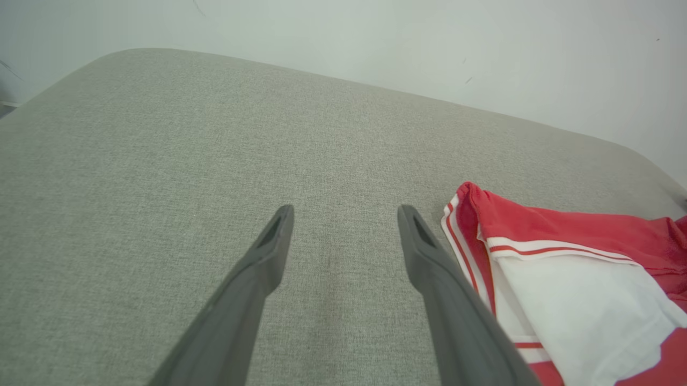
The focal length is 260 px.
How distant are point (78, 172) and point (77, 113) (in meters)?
0.091

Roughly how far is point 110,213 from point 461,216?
25.1cm

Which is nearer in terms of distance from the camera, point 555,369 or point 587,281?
point 555,369

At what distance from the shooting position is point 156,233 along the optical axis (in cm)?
16.9

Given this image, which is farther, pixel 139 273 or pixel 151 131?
pixel 151 131

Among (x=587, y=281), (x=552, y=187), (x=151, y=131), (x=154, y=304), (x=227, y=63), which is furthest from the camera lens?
(x=227, y=63)

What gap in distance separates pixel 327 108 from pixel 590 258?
29.0 centimetres

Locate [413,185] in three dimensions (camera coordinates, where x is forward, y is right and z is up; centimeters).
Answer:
(24.1, 6.5, 0.0)

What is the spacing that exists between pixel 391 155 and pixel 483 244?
0.117 meters

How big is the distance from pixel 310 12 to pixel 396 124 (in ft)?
1.080

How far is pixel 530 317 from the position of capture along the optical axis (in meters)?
0.173

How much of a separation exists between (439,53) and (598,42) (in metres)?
0.346

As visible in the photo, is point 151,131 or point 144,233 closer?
point 144,233

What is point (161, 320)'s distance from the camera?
141mm

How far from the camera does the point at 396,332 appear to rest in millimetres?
161

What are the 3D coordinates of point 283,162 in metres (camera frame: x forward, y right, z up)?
(0.230, -0.051, 0.021)

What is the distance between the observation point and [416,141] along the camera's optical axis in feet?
0.967

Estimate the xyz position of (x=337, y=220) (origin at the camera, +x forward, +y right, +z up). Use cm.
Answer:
(20.0, -0.4, -2.6)

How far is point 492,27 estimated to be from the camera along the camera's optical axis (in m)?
0.508

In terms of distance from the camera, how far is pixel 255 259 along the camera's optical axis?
0.260 feet

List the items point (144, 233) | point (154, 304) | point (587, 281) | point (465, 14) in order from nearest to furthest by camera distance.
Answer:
point (154, 304)
point (144, 233)
point (587, 281)
point (465, 14)

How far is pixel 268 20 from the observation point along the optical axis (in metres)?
0.490

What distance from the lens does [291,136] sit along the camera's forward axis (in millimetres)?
257
